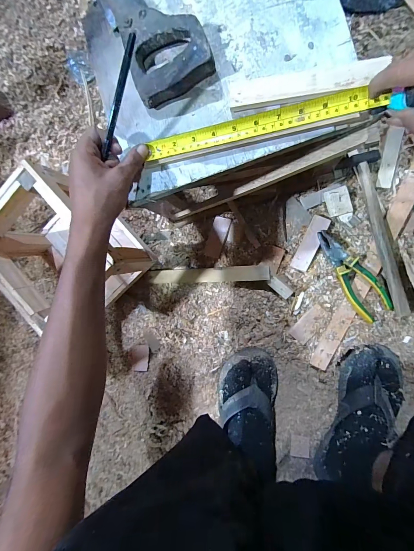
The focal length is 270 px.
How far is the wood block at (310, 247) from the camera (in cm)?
49.0
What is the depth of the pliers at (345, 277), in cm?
46.7
